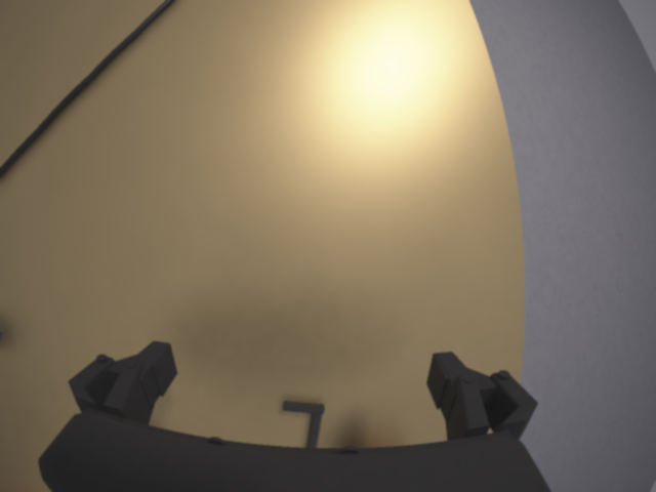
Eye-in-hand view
<question>Depth to the hex key located at (x=314, y=420), please. I need it in mm. Reply in plain English.</question>
<answer>The hex key located at (x=314, y=420) sits 152 millimeters from the camera.</answer>
<question>As seen in the photo, which lies farther from the camera: point (x=558, y=74) or point (x=67, y=10)? Reply in plain English.</question>
<answer>Depth comparison of point (x=558, y=74) and point (x=67, y=10): the farther is point (x=558, y=74).</answer>
<question>What's the camera's distance to point (x=566, y=214)? I need it in mm. Reply in plain English.</question>
<answer>From the lens, point (x=566, y=214) is about 1316 millimeters away.</answer>
<question>What is the depth value of point (x=449, y=63)? I need it in mm. Reply in plain English.</question>
<answer>The z-distance from the camera to point (x=449, y=63) is 190 millimeters.</answer>
<question>Is it point (x=508, y=227) or point (x=92, y=333) that's farther from the camera? Reply in plain English.</question>
<answer>When point (x=508, y=227) and point (x=92, y=333) are compared by camera distance, the farther is point (x=508, y=227).</answer>
<question>How far are the hex key located at (x=314, y=420) and point (x=92, y=333) from each other? I need it in mm. Reply in plain English.</question>
<answer>The direct distance between the hex key located at (x=314, y=420) and point (x=92, y=333) works out to 135 millimeters.</answer>
<question>What is the distance between point (x=508, y=227) and point (x=558, y=74), measured point to point? I need it in mm. Reply in plain English.</question>
<answer>Taking depth into account, point (x=508, y=227) and point (x=558, y=74) are 2135 millimeters apart.</answer>
